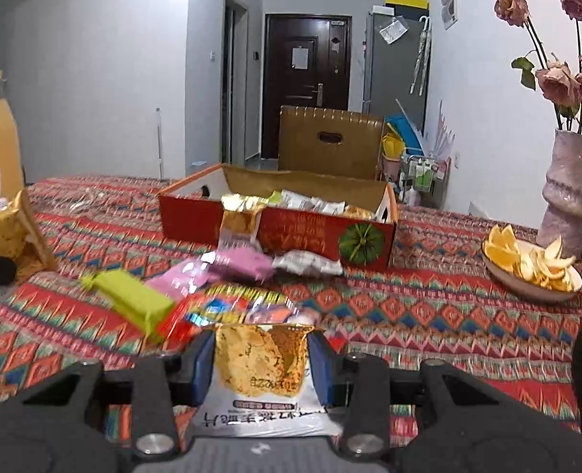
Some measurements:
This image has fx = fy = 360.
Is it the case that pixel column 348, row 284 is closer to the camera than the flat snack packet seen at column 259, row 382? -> No.
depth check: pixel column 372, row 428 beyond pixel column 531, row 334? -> No.
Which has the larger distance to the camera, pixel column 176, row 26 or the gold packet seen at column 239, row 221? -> The farther one is pixel column 176, row 26.
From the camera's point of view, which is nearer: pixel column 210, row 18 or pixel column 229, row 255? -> Closer: pixel column 229, row 255
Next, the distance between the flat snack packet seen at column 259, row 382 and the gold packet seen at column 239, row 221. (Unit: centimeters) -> That's roughly 33.9 cm.
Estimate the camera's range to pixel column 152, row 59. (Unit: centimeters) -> Maybe 256.2 cm.
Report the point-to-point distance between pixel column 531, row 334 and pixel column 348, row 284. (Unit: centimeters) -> It's about 22.9 cm.
